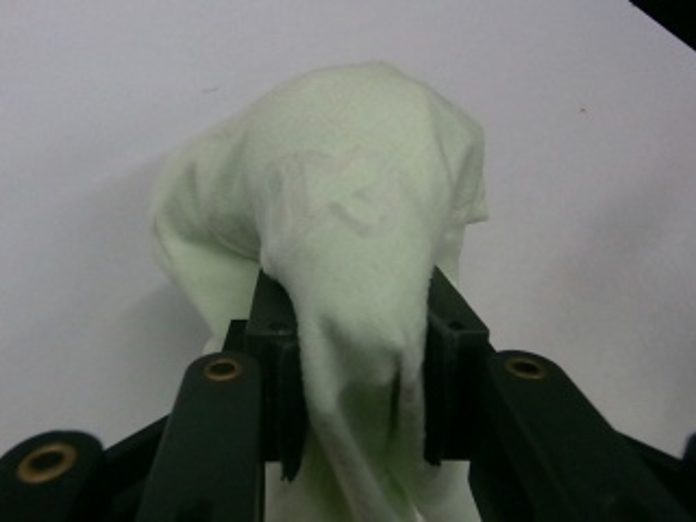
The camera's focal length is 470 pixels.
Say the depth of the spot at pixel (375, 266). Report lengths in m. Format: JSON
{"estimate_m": 0.077}
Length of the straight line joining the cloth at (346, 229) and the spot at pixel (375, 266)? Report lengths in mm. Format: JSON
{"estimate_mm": 8}
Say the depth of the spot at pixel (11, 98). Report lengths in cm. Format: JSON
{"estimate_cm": 18.0}
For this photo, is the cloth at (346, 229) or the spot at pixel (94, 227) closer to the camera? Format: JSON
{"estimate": "cloth at (346, 229)"}
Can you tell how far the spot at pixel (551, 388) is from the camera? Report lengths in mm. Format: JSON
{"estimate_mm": 63}
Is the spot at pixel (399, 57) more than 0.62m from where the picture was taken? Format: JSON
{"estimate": false}
